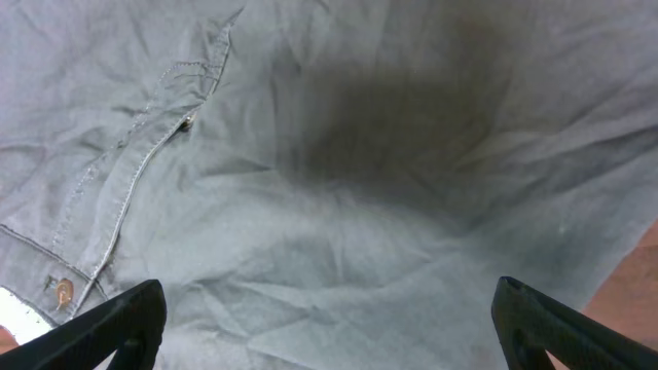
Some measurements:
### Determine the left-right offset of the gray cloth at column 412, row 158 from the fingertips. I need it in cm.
right by 4.7

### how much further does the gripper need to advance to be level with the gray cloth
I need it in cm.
10.1

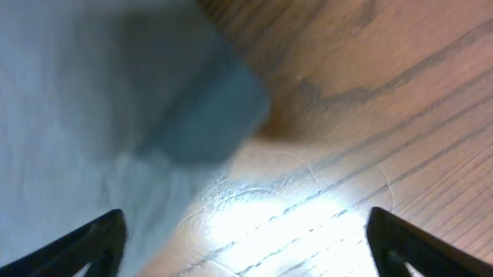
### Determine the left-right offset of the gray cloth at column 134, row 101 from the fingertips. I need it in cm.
left by 6.5

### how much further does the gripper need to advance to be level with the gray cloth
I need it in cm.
7.0

